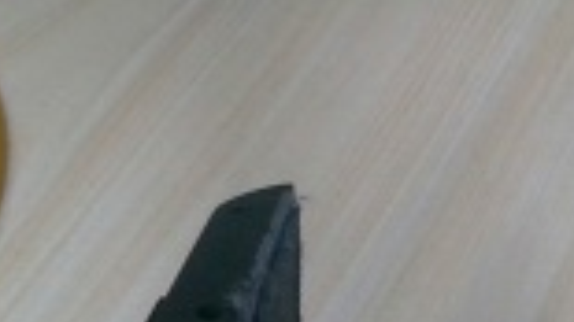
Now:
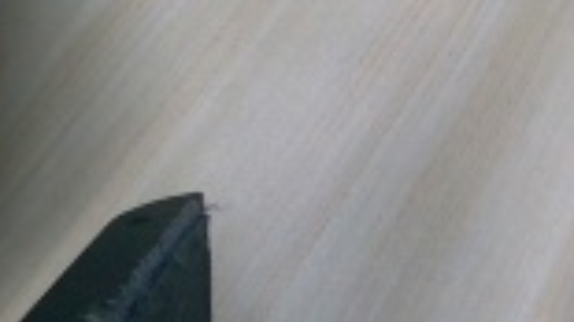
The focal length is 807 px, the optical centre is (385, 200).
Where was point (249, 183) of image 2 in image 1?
hidden
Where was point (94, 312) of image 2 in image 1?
on the gripper
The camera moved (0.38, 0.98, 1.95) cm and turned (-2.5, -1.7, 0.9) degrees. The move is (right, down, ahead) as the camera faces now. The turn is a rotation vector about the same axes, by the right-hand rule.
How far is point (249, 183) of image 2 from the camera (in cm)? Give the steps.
Match in image 1: hidden, so can't triangulate
Depth ≈ 16.1 cm
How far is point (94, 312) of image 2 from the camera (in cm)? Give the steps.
Match in image 1: it moves with the camera, so can't triangulate
Depth ≈ 7.1 cm
